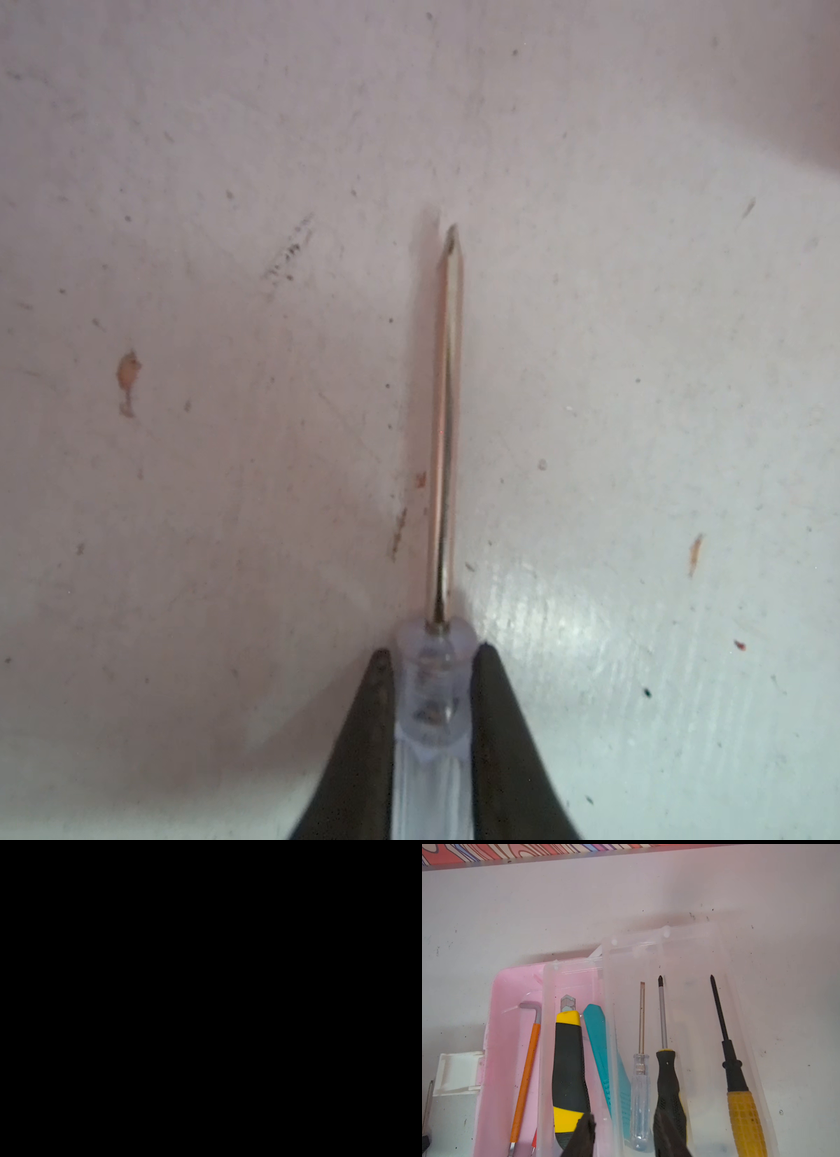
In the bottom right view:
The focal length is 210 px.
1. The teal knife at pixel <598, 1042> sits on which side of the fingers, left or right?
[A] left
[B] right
A
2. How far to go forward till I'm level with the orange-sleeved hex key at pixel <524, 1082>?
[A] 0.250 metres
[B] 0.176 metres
B
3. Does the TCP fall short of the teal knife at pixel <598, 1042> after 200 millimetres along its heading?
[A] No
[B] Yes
A
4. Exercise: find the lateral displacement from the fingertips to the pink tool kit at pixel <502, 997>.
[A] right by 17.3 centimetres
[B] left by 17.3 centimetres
B
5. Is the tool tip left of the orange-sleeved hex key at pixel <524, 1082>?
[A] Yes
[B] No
B
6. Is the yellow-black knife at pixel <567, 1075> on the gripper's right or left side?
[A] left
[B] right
A
